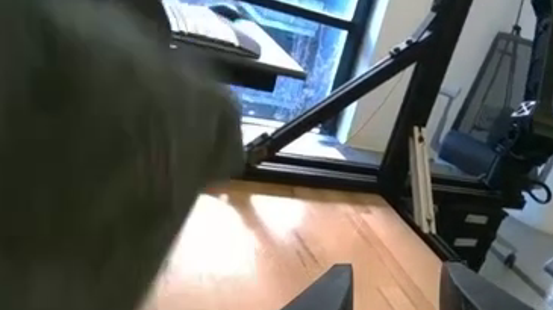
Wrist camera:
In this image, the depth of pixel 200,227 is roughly 51 centimetres.
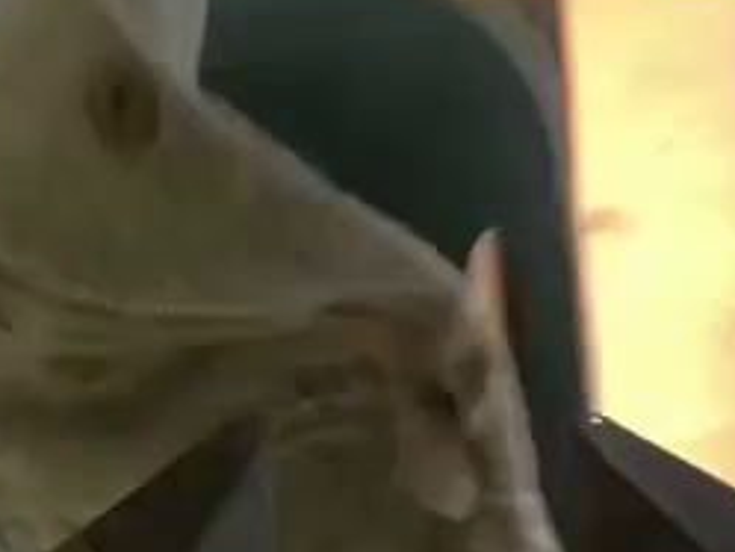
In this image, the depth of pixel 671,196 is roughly 36 centimetres.
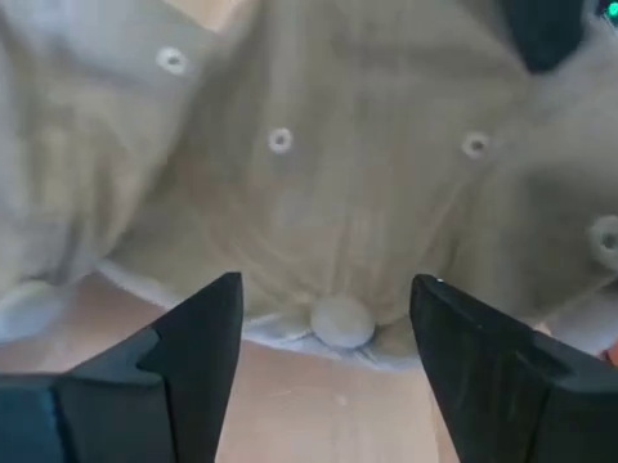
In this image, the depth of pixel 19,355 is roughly 12 centimetres.
